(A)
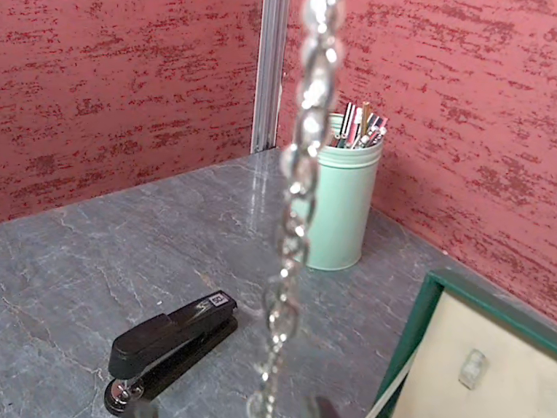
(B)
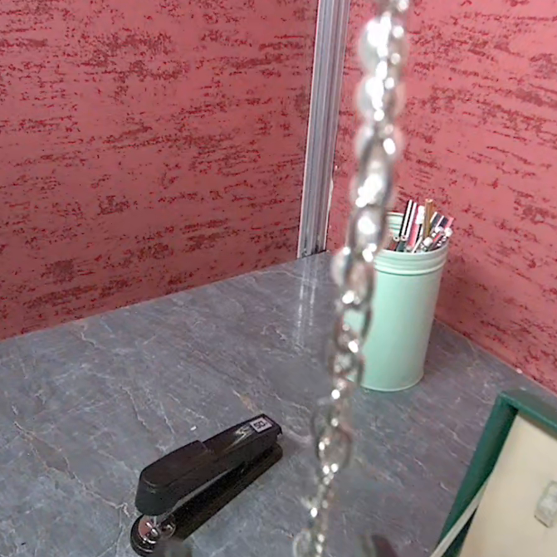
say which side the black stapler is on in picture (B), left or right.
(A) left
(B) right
A
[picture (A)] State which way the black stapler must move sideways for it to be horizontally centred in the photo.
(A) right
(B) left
A
